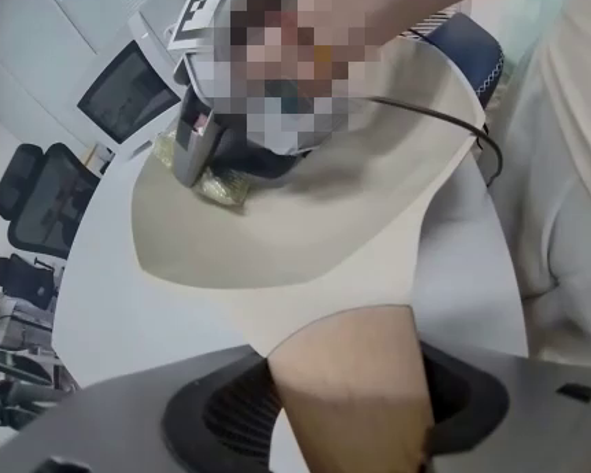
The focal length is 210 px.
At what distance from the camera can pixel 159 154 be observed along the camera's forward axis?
8.18 inches

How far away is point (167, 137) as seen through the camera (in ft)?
0.67

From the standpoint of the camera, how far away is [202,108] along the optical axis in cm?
15.1

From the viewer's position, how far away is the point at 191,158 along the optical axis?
17.4 centimetres

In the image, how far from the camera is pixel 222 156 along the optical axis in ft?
0.69

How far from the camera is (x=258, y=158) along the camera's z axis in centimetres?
20.0
